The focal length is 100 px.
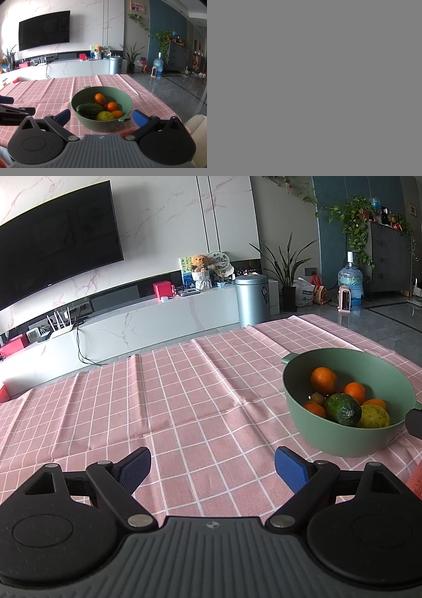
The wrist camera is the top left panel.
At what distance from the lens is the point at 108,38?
1.930m

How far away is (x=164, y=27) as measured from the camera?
2038mm

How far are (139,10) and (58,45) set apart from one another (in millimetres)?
2168

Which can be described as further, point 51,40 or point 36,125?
point 51,40

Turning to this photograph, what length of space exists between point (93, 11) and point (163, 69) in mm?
2361

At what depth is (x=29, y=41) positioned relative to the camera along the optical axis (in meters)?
1.425

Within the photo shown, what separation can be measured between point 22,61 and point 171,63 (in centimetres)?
394.8

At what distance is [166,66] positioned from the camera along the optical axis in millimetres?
2253

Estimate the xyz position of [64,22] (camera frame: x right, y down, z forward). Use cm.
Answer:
(-74.1, -126.7, 148.0)

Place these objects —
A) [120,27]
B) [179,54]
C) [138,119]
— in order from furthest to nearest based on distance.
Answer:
[179,54]
[120,27]
[138,119]

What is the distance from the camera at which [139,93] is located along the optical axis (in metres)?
0.512

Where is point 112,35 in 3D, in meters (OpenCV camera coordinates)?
(0.224, -1.143, 1.922)

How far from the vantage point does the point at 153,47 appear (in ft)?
7.354

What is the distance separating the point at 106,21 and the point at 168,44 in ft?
5.758

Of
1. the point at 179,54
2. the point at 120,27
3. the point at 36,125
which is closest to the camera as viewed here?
the point at 36,125

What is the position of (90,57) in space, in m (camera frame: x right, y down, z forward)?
(-0.259, -0.627, 2.002)

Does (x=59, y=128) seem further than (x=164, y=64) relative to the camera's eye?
No

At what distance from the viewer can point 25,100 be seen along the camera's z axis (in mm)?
408

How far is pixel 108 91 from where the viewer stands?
0.395 m

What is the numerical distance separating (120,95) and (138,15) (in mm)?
2459

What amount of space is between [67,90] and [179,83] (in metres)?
2.384

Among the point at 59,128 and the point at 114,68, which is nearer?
the point at 59,128

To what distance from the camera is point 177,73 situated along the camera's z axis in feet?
8.256
